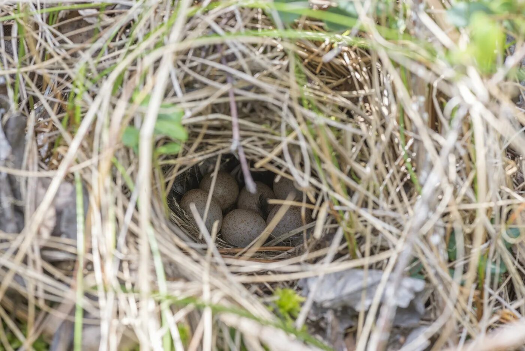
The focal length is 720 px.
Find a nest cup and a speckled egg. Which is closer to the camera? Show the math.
Nest cup: at (237, 173), depth ≈ 39.4 cm
Speckled egg: at (242, 227), depth ≈ 35.0 cm
Depths: 35.0 < 39.4
Closer to the camera: speckled egg
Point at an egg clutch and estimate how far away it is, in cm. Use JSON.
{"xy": [243, 208], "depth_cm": 37.5}
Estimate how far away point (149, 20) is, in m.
0.266
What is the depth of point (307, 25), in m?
0.274
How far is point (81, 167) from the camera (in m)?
0.245
